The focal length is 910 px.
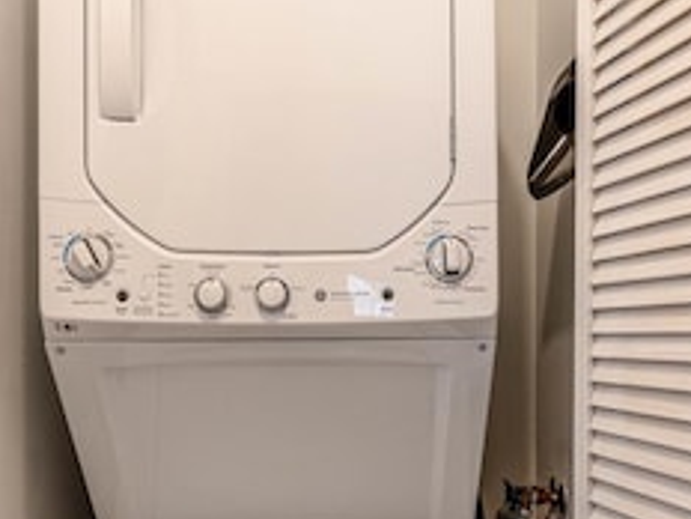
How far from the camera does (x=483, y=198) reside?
1465 mm

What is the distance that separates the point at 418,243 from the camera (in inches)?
57.5

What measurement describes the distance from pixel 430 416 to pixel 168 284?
494mm

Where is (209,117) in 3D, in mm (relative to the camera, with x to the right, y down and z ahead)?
(-206, -217, 1480)

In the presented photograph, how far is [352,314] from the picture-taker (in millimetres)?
1443

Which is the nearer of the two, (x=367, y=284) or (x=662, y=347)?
(x=662, y=347)

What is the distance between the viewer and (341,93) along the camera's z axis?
1.48 metres

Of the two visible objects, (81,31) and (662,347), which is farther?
(81,31)

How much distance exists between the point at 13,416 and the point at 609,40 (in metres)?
1.12

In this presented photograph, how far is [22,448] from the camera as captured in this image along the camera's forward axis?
5.27 ft

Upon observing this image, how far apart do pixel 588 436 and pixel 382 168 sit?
530 millimetres

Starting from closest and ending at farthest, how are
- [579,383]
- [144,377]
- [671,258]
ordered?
1. [671,258]
2. [579,383]
3. [144,377]

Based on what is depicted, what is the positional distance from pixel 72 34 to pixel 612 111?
827mm

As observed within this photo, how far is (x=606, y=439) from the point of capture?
1216 mm

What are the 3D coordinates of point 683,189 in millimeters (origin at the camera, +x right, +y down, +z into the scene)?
(381, -77, 1005)

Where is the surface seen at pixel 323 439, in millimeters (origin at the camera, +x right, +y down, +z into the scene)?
(-35, 315, 1576)

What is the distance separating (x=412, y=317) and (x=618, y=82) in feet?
1.57

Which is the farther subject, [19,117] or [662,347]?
[19,117]

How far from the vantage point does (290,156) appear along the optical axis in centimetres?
148

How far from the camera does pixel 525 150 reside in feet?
7.33

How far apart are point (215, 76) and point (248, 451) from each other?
0.63 metres

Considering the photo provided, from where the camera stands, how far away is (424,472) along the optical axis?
160cm

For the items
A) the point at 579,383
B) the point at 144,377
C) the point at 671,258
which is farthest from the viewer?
the point at 144,377
